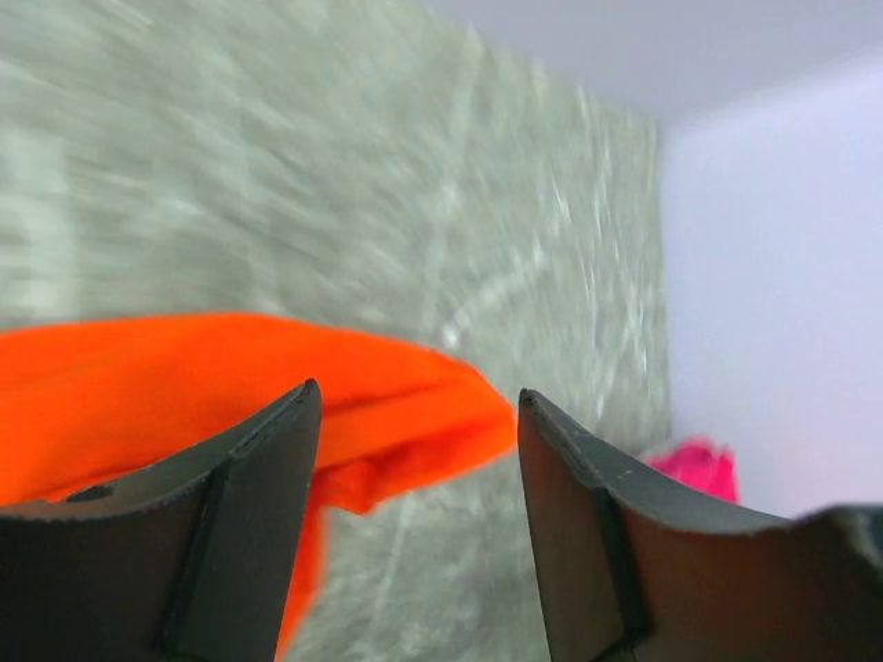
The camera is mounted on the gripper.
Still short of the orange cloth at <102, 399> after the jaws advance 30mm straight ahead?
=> yes
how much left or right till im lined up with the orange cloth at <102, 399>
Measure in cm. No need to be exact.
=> 15cm to the left
